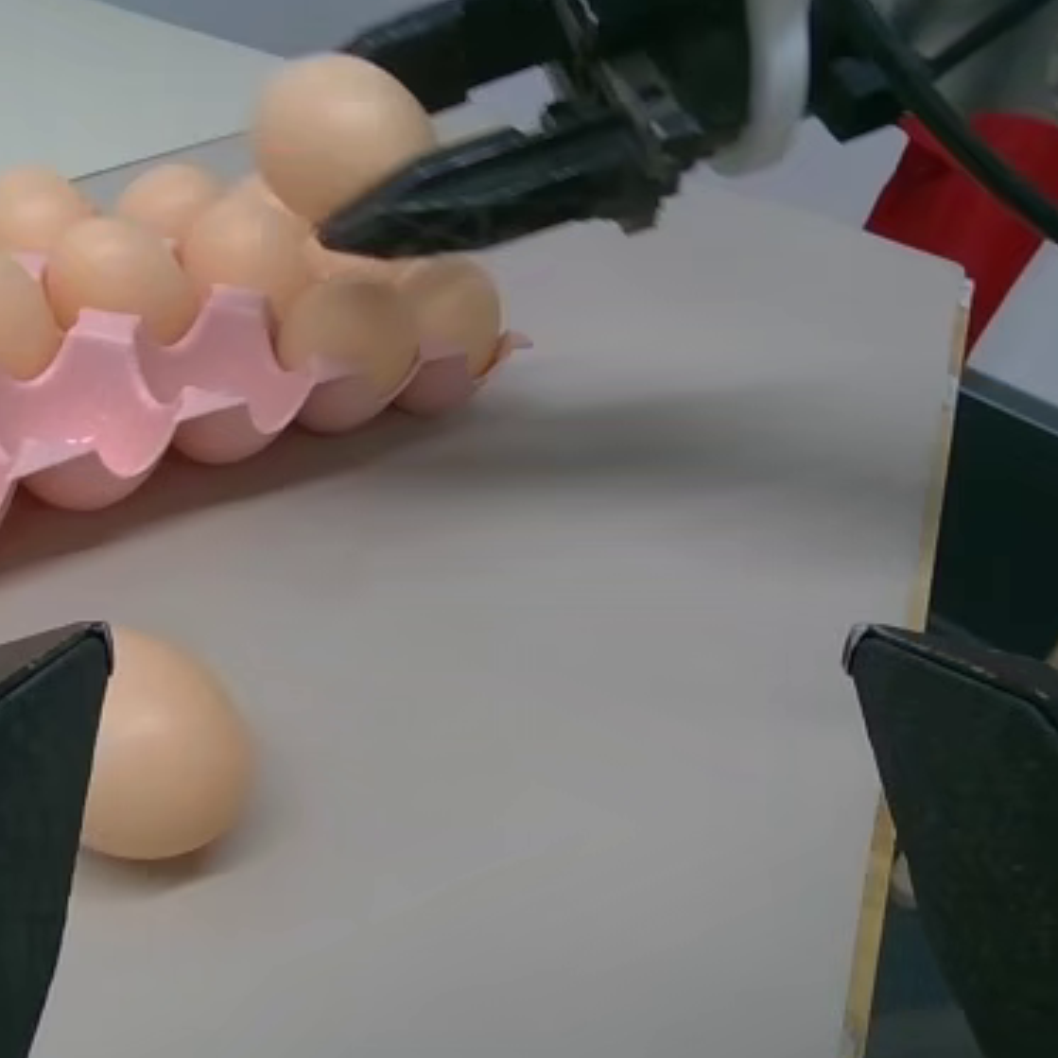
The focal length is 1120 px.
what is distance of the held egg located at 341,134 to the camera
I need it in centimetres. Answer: 27.0 centimetres
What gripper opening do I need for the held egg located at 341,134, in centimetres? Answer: 4.1 centimetres
